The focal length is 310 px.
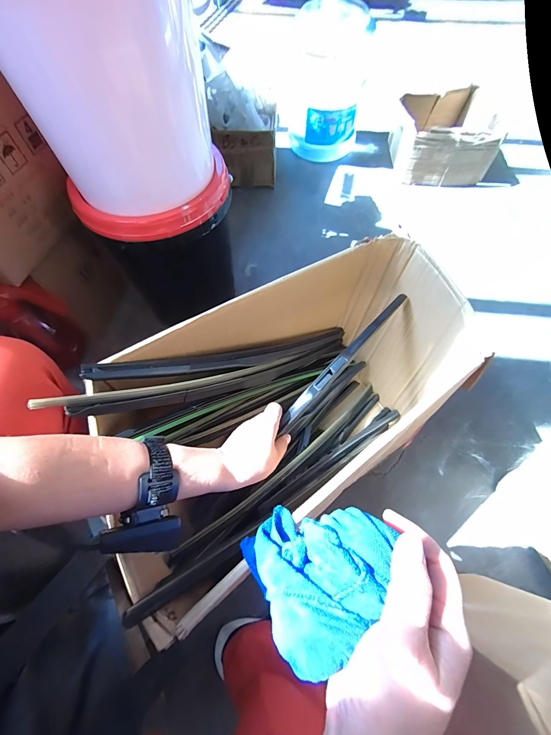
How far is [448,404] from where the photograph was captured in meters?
0.757

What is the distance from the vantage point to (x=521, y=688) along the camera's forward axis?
8.95 inches

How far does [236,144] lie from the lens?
0.988 m

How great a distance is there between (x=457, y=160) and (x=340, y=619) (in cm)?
134.6

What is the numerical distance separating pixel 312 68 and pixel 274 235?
57.8 centimetres

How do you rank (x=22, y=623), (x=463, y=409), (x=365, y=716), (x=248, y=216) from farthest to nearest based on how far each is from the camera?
(x=248, y=216) → (x=463, y=409) → (x=22, y=623) → (x=365, y=716)

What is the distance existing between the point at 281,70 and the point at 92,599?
1.491 m

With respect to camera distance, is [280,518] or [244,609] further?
[244,609]

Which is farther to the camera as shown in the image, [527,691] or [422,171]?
[422,171]

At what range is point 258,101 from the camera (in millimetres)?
1027

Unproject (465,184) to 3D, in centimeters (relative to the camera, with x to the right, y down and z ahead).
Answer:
(67.5, -65.0, 111.6)

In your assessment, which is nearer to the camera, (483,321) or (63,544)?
(63,544)

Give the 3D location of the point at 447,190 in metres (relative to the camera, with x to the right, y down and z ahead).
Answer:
(0.609, -0.625, 1.111)

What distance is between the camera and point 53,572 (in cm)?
34.1

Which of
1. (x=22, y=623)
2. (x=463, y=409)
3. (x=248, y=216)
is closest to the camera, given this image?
(x=22, y=623)

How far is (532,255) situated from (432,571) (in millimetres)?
1143

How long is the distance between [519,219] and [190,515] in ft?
4.318

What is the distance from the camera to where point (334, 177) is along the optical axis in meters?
1.122

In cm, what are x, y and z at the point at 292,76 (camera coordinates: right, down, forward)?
(5.9, -100.1, 108.0)

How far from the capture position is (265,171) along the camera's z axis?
3.470 feet

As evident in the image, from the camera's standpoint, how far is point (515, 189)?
3.602 ft

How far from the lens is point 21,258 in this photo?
1.870ft

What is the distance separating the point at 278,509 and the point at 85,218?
0.574 meters
